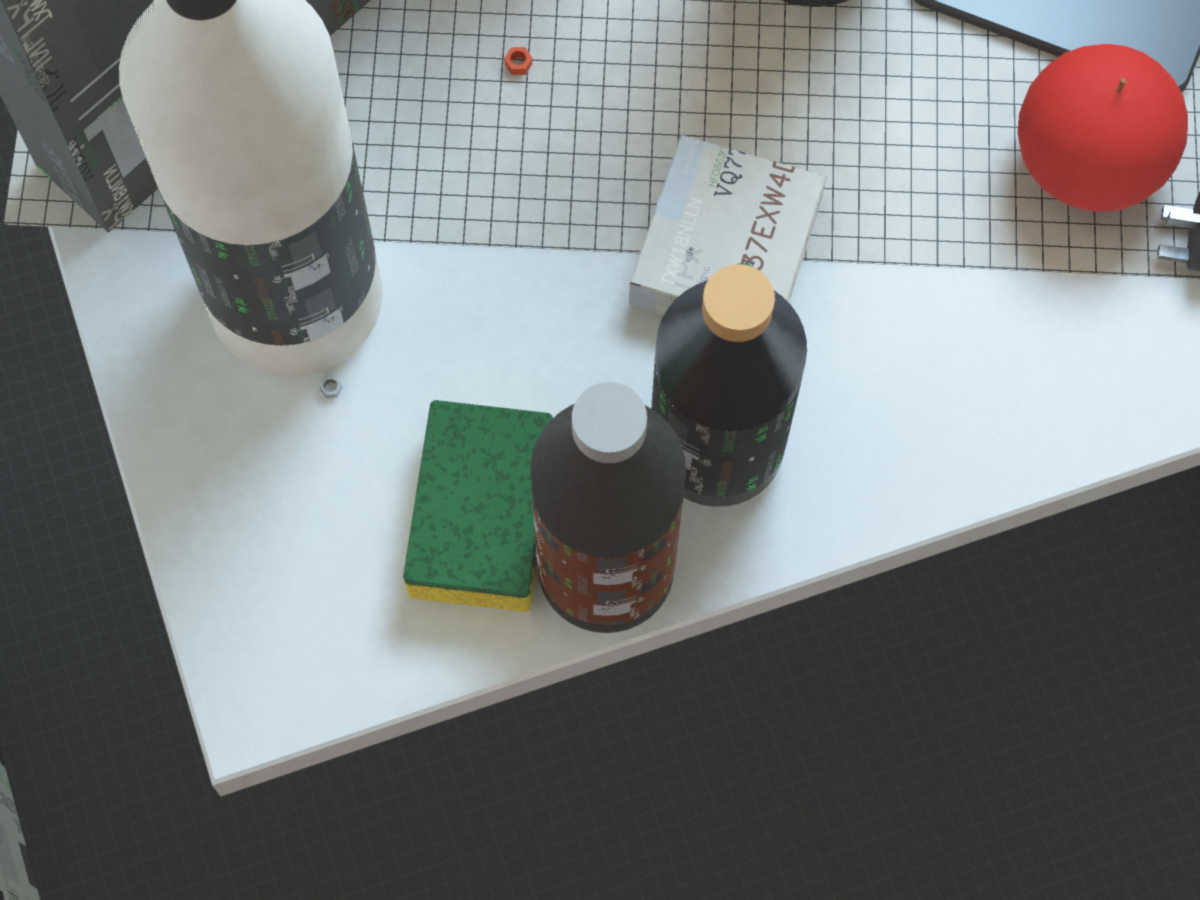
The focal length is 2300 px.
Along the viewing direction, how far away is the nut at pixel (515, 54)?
about 1.20 metres
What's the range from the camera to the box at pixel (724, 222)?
about 1.14 metres
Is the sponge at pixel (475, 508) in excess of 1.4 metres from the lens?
no
